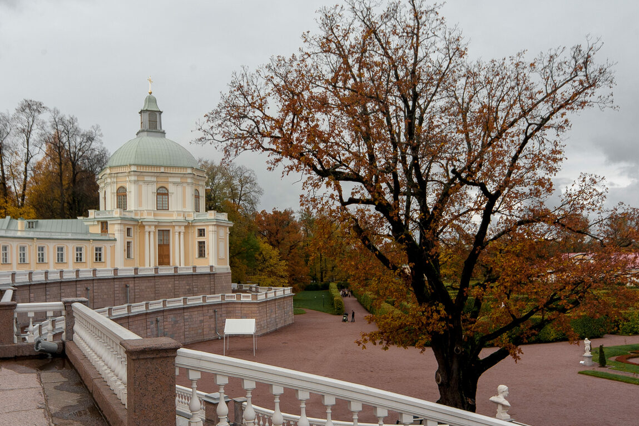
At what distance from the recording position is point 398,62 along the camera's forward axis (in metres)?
13.5

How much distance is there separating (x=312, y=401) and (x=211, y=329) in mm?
18795

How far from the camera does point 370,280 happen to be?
14934mm

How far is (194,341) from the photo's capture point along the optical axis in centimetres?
3485

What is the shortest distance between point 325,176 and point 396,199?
1.82m

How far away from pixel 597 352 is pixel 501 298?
2054cm

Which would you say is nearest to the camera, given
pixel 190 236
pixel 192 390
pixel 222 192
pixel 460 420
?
pixel 192 390

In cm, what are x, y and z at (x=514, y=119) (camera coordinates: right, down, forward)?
(457, -220, 1329)

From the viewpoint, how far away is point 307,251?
14.9 meters

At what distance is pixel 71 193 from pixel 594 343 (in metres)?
51.0

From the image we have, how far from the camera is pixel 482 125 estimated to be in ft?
43.9

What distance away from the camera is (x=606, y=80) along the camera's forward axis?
43.6 feet

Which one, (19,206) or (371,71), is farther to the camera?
(19,206)

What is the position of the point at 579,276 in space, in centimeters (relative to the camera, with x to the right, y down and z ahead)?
(567, 141, 1227)

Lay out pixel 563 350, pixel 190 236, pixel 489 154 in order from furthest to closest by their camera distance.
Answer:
pixel 190 236 → pixel 563 350 → pixel 489 154

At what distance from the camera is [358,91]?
12571 mm

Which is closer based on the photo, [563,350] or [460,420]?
[460,420]

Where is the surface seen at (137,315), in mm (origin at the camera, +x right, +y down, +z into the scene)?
(-10194, 5698, 28689)

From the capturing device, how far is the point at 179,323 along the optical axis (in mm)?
33690

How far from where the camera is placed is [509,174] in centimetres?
1303

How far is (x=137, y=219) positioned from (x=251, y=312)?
1801 centimetres

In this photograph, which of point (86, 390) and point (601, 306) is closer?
point (86, 390)

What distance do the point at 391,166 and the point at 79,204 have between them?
54814 millimetres
